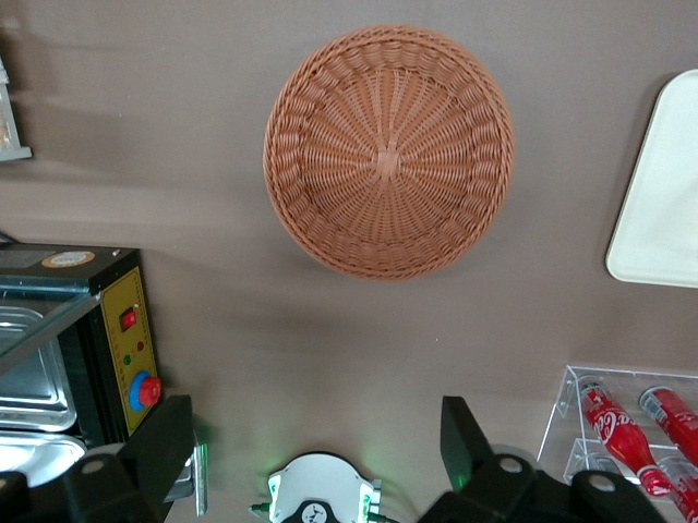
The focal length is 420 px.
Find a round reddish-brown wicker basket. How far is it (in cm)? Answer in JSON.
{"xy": [388, 141], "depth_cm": 53.2}
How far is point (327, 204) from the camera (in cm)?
56.1
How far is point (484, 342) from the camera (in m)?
0.641
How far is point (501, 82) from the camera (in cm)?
50.7
